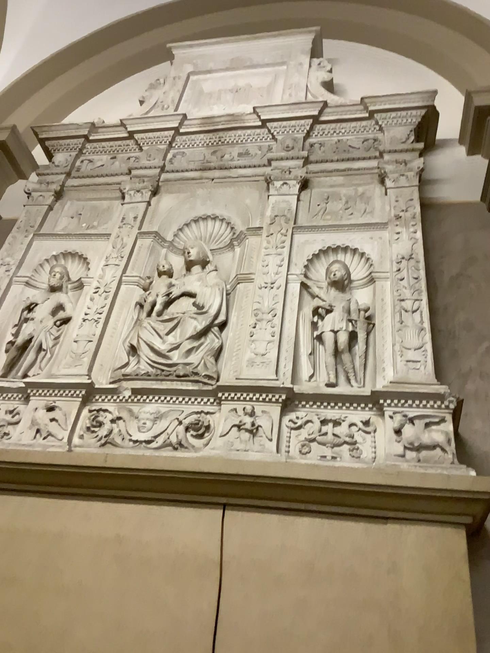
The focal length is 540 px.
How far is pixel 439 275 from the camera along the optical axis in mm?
2469

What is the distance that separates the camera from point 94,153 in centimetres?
319

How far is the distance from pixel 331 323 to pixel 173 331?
656 millimetres

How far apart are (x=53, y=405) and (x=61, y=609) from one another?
2.45 feet

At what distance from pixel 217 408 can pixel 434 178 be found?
5.88 feet

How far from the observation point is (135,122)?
3217mm

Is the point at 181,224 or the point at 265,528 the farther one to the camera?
the point at 181,224

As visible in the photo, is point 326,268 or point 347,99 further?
point 347,99

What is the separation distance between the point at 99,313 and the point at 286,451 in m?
1.10

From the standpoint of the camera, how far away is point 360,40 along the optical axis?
147 inches

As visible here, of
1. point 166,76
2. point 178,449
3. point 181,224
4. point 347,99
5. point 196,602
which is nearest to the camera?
point 196,602

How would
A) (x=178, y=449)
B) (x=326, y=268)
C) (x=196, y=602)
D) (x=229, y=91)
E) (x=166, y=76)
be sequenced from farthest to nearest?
(x=166, y=76) > (x=229, y=91) > (x=326, y=268) > (x=178, y=449) > (x=196, y=602)

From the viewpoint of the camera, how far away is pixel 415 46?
3498 millimetres

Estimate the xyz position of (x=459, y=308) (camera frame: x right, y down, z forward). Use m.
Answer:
(0.91, -0.07, 2.33)

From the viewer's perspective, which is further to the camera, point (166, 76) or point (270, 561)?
point (166, 76)

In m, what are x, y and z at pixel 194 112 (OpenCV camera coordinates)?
(-0.31, -1.25, 3.19)

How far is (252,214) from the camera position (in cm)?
270

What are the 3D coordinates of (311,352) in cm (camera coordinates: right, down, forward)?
(26, 11, 215)

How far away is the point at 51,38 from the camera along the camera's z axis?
12.4 feet

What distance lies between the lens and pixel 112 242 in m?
2.74

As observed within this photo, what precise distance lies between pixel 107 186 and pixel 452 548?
8.08 feet

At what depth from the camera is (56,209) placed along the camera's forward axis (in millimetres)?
2984

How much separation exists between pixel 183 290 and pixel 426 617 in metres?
1.55
